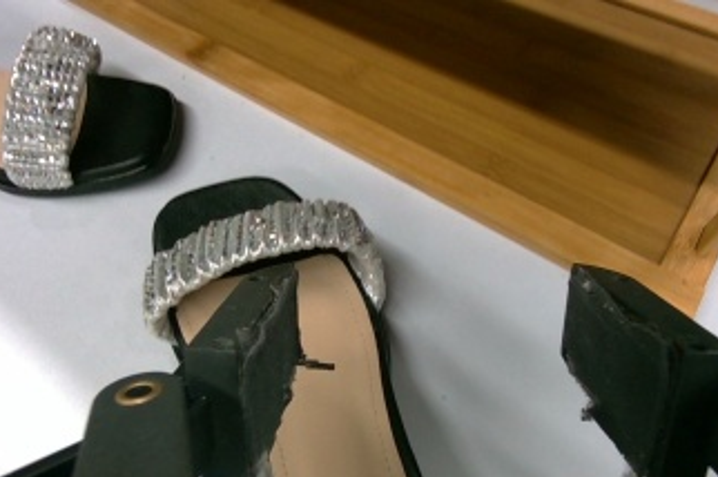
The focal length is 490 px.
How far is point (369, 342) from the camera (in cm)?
18.8
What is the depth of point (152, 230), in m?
0.225
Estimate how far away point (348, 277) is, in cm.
20.8
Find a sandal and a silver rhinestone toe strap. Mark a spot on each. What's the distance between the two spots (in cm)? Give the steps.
Sandal: pixel (70, 134), depth ≈ 24.3 cm
Silver rhinestone toe strap: pixel (61, 56), depth ≈ 24.8 cm
Offset in the image plane ≈ 4.3 cm
Depth offset = 24.8 - 24.3 = 0.5 cm
Total distance = √(offset in the image plane² + depth offset²) = √(4.3² + 0.5²) = 4.3 cm
